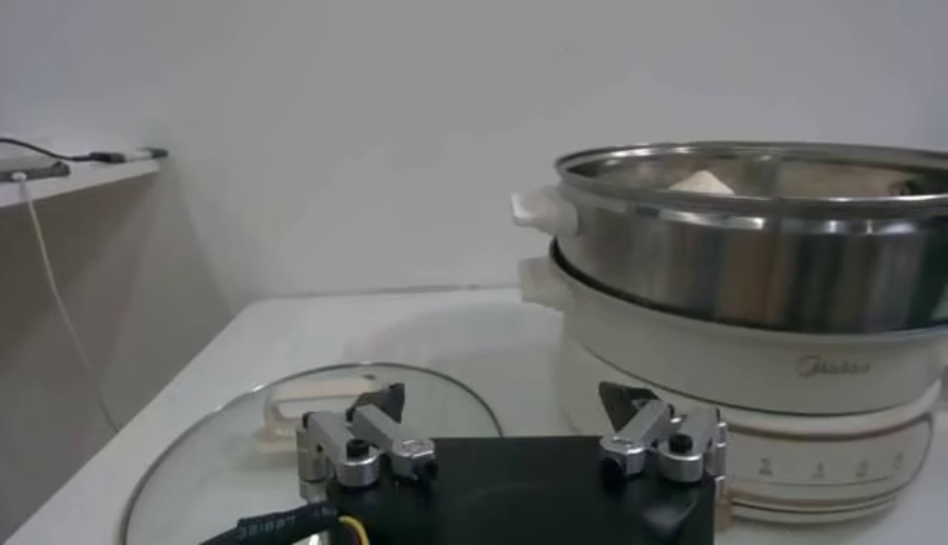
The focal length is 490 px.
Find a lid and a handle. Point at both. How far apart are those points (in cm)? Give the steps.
Lid: at (222, 477), depth ≈ 37.8 cm
Handle: at (541, 211), depth ≈ 34.8 cm
Offset across the image ≈ 31.9 cm
Depth offset = 37.8 - 34.8 = 3.0 cm
Total distance = √(offset across the image² + depth offset²) = √(31.9² + 3.0²) = 32.0 cm
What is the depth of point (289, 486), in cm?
36.7
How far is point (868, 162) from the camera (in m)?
0.408
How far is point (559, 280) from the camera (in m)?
0.370
